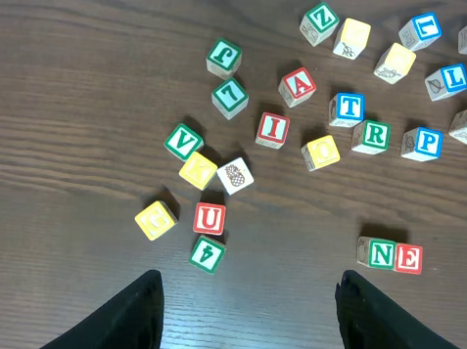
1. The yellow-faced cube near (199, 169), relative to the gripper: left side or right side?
Left
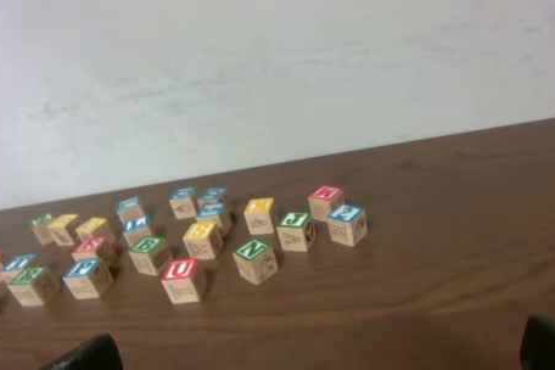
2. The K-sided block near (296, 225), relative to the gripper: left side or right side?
Left
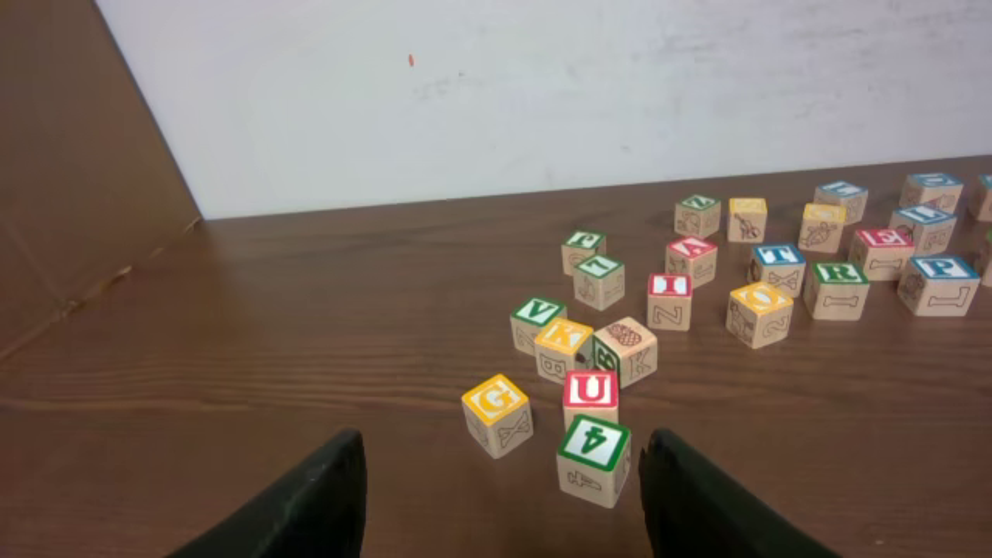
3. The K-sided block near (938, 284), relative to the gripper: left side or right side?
Right
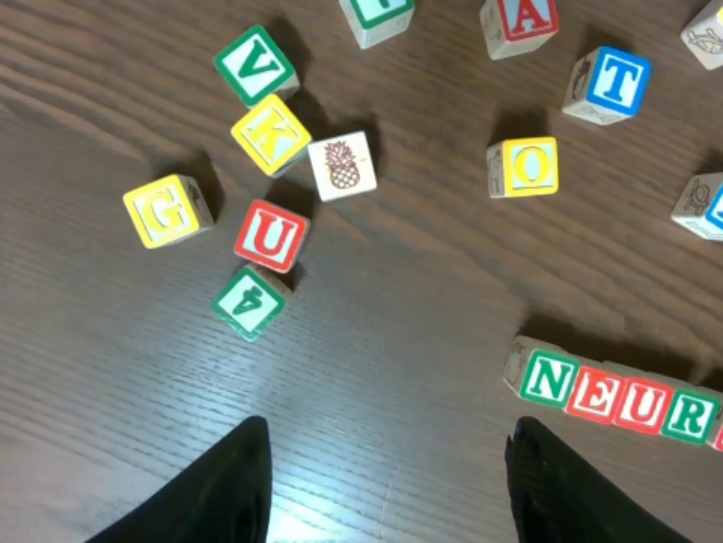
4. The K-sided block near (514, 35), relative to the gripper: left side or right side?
Right
